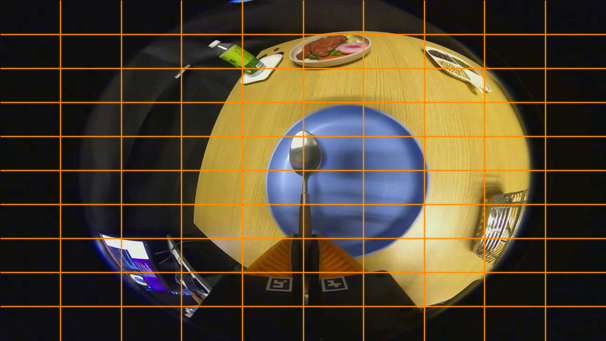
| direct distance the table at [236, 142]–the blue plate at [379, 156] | 28.7 cm |
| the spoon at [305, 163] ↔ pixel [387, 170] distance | 9.9 cm |
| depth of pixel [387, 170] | 17.0 cm |
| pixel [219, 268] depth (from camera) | 79.3 cm |
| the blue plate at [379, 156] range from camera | 17.7 cm |
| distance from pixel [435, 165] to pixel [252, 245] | 32.8 cm |
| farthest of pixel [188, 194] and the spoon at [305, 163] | Pixel [188, 194] |
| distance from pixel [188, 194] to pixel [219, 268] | 67.6 cm |
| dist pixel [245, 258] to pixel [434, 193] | 34.5 cm |
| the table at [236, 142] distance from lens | 31.4 cm |
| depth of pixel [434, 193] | 14.2 cm |
